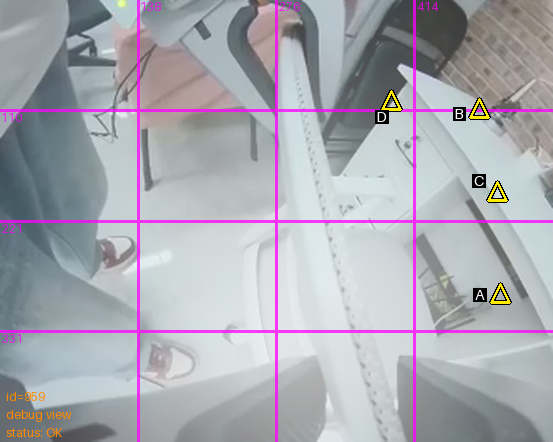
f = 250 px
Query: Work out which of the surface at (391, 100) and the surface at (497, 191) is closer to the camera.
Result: surface at (497, 191)
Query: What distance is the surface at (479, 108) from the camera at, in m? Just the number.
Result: 0.684
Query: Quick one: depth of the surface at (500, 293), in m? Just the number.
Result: 0.761
